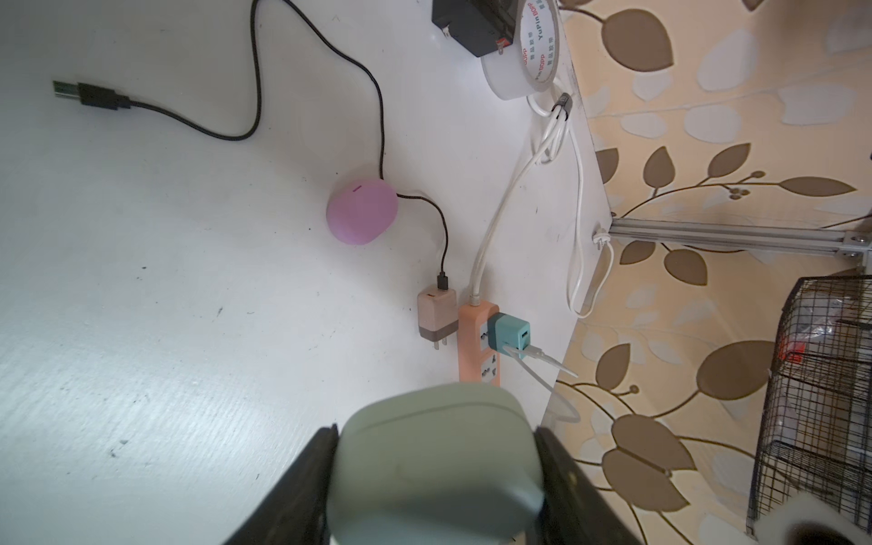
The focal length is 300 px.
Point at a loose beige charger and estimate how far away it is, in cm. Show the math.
Pixel: (437, 316)
Edge pixels: (417, 311), (458, 309)
Apparent size = √((458 − 417)² + (311 − 309)²) = 41 px
Physical size ≈ 4.5 cm
Depth = focal length × physical size ÷ apparent size = 300 × 4.5 ÷ 41 = 32.9 cm
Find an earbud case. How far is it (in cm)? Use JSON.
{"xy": [434, 471], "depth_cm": 6.9}
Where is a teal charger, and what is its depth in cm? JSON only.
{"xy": [509, 332], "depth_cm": 35.0}
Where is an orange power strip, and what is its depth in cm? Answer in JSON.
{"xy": [475, 348], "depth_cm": 36.7}
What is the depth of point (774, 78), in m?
0.413
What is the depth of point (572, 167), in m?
0.543
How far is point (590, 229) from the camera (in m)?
0.648
